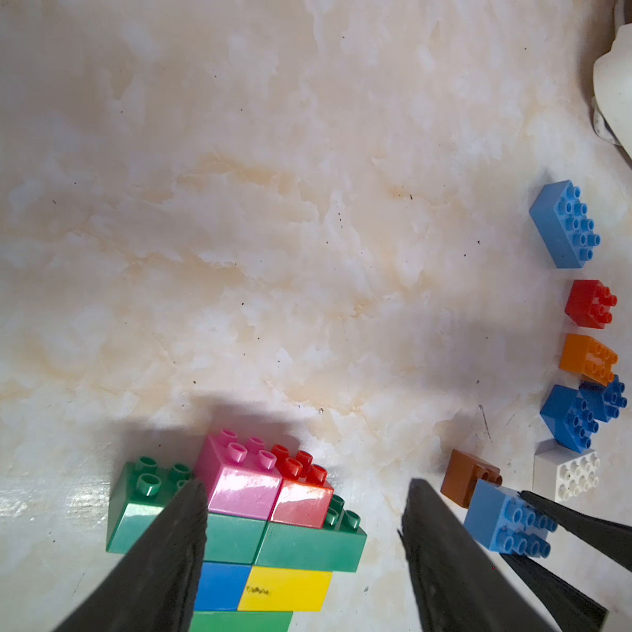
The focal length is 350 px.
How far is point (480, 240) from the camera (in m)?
0.263
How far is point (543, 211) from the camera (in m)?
0.282
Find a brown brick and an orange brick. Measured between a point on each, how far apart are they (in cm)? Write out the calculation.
Brown brick: pixel (468, 476), depth ~ 25.0 cm
Orange brick: pixel (587, 357), depth ~ 30.9 cm
Offset across the image ~ 14.9 cm
Depth offset = 30.9 - 25.0 = 5.9 cm
Straight-line distance = sqrt(offset across the image**2 + depth offset**2) = sqrt(14.9**2 + 5.9**2) = 16.0 cm
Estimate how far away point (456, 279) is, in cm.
25.4
